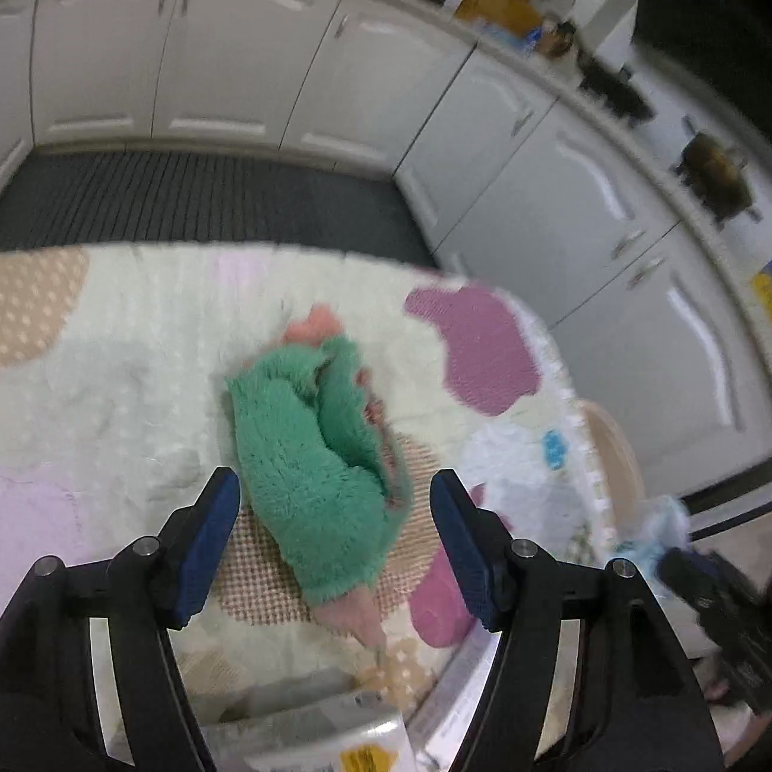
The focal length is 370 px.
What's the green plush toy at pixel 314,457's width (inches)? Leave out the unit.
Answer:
2.4
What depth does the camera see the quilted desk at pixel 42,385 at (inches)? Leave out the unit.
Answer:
5.4
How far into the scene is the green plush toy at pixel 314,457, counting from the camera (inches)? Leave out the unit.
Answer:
5.3
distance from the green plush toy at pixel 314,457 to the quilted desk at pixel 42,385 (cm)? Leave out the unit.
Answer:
13.9
